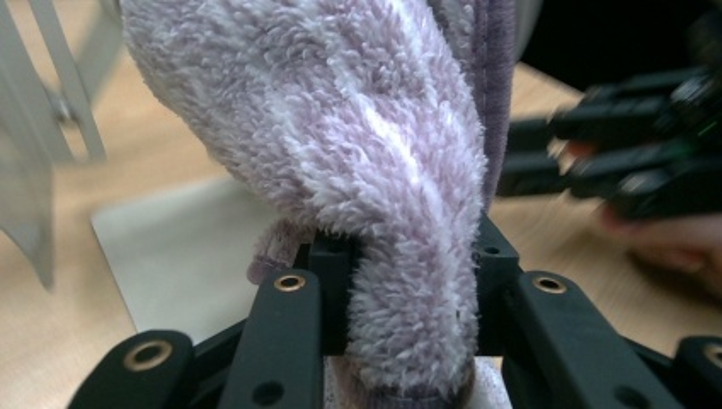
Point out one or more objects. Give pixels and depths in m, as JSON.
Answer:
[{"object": "purple towel", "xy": [358, 171], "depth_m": 0.074}]

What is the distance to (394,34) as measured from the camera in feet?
0.25

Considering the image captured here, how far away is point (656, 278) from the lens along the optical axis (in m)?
0.24

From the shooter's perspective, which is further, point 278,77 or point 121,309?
point 121,309

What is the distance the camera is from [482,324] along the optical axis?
7.9cm

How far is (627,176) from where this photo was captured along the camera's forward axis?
0.17 metres

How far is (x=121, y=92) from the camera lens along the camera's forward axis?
269mm

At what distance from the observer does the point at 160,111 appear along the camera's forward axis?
26.3cm

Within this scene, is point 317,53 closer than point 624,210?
Yes

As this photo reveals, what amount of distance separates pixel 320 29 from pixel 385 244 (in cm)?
4.6

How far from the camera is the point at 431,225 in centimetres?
7.3

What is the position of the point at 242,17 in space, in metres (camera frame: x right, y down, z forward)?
(-0.025, -0.039, 0.076)

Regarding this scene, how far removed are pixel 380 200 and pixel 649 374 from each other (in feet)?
0.16

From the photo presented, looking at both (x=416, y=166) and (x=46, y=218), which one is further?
(x=46, y=218)

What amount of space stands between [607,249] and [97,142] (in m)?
0.34

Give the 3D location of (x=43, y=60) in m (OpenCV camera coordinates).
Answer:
(-0.242, -0.110, 0.279)

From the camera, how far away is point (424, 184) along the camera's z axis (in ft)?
0.24

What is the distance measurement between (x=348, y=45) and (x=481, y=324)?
6.6cm
